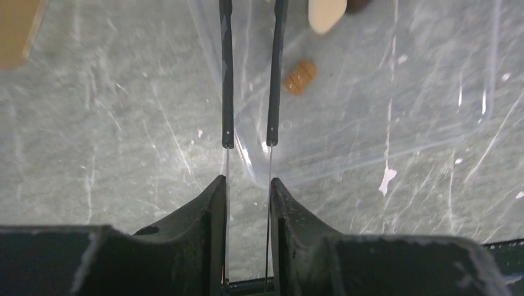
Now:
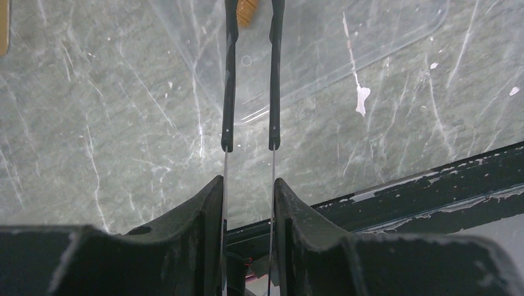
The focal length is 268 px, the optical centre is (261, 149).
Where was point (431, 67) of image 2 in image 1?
[455, 162]
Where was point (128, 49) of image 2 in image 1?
[163, 89]
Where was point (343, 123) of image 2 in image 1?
[364, 198]
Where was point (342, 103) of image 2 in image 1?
[367, 180]
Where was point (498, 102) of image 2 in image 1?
[505, 202]
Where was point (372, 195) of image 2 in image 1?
hidden
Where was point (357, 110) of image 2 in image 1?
[380, 188]
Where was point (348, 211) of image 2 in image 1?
hidden
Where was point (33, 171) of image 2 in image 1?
[13, 195]
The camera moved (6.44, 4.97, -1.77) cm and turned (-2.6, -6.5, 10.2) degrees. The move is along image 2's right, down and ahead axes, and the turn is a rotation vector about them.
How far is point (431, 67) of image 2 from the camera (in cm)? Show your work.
Match in image 1: (455, 162)
Lens distortion: small
Corrected for the turn = (455, 162) rotated by (2.6, 6.5, -10.2) degrees = (504, 110)
Disparity in x = 504 - 431 = 73 px
Pixels from centre = 504 - 261 = 243 px
Depth = (focal length × move right - pixels from centre × move ahead) / disparity = (268 × 6.44 - 243 × (-1.77)) / 73 = (1725.92 - (-430.11)) / 73 = 2156.03 / 73 = 29.5 cm
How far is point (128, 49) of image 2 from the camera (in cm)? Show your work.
Match in image 1: (163, 89)
Lens distortion: small
Corrected for the turn = (163, 89) rotated by (2.6, 6.5, -10.2) degrees = (186, 94)
Disparity in x = 186 - 128 = 58 px
Pixels from centre = 186 - 261 = -75 px
Depth = (focal length × move right - pixels from centre × move ahead) / disparity = (268 × 6.44 - (-75) × (-1.77)) / 58 = (1725.92 - 132.75) / 58 = 1593.17 / 58 = 27.5 cm
